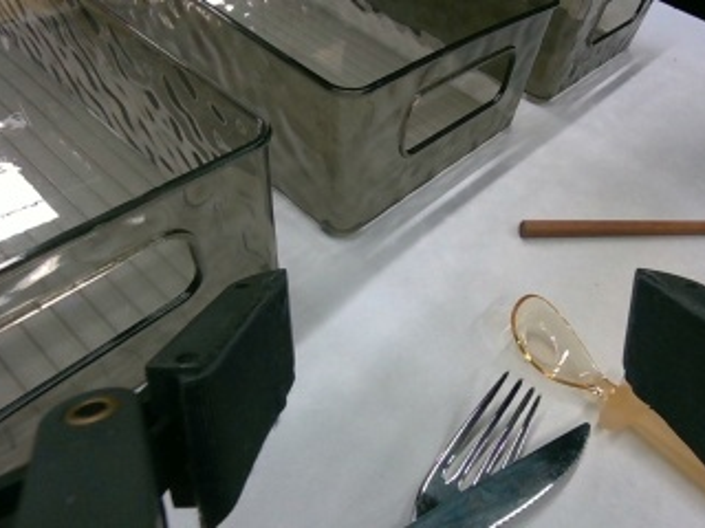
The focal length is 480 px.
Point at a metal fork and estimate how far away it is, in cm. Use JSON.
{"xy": [468, 460], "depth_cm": 16.6}
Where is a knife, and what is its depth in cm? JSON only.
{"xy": [494, 500], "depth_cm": 15.5}
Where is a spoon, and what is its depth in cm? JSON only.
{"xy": [551, 346], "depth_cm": 20.2}
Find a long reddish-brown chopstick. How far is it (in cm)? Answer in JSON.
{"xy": [536, 227], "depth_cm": 23.9}
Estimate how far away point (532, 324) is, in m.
0.21
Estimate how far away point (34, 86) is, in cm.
25.0
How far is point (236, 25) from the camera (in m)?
0.18
